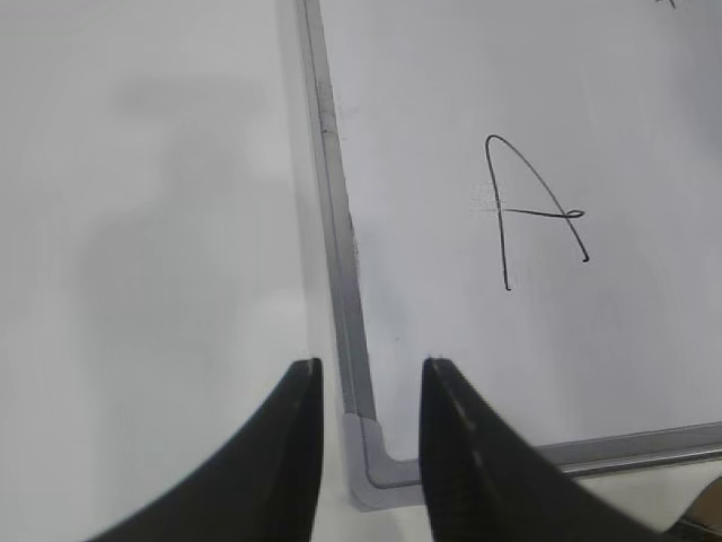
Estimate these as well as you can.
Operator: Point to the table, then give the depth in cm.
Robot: 148,203, 35.2 cm
